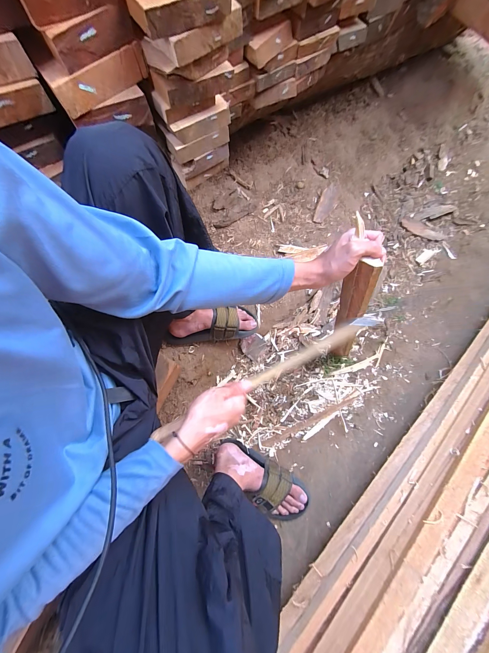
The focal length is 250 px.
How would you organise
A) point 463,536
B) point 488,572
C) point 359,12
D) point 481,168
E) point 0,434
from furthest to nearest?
point 481,168 → point 359,12 → point 463,536 → point 488,572 → point 0,434

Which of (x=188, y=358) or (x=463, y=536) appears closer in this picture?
(x=463, y=536)

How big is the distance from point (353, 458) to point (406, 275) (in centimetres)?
64.6

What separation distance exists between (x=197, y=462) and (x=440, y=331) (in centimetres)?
83.0

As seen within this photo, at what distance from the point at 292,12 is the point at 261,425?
969 millimetres

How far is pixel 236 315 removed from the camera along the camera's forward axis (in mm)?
680

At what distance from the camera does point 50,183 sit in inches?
8.36

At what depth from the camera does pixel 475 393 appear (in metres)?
0.546

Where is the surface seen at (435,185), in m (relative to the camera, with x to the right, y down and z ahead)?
(0.749, -0.552, 0.973)

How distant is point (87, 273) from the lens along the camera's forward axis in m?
0.247

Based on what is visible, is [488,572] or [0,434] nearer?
[0,434]

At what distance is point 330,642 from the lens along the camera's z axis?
40.7 centimetres

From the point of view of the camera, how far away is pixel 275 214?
0.829 metres

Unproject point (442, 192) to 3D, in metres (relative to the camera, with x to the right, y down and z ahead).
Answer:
(0.770, -0.520, 0.968)

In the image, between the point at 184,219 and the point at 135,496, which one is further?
the point at 184,219

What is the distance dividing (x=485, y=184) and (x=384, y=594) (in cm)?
134.6

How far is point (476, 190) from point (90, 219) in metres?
1.352

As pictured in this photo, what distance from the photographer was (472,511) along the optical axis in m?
0.436

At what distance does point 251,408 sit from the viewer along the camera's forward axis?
2.400ft

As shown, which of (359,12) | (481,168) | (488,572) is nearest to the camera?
(488,572)

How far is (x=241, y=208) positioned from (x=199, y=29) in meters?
0.445

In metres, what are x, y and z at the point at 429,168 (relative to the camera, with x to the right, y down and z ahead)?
(0.732, -0.626, 0.985)

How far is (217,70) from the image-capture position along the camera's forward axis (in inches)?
16.49
